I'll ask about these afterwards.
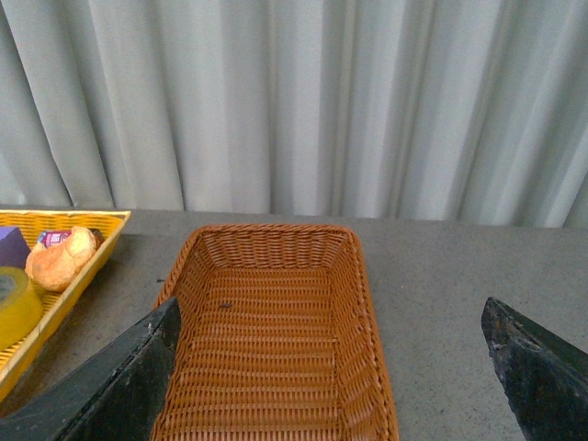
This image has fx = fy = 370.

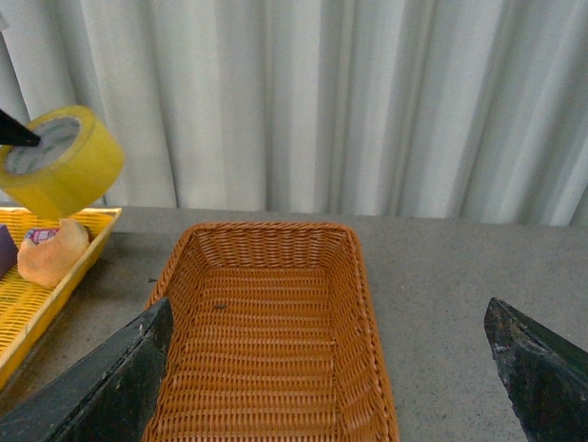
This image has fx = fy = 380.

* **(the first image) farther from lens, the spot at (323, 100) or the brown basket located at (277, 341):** the spot at (323, 100)
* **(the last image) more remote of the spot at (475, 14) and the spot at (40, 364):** the spot at (475, 14)
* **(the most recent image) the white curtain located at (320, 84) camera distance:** 23.9 inches
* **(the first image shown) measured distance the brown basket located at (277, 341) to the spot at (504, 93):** 21.9 inches
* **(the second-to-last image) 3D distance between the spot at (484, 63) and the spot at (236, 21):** 15.2 inches
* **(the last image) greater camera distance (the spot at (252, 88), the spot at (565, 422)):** the spot at (252, 88)
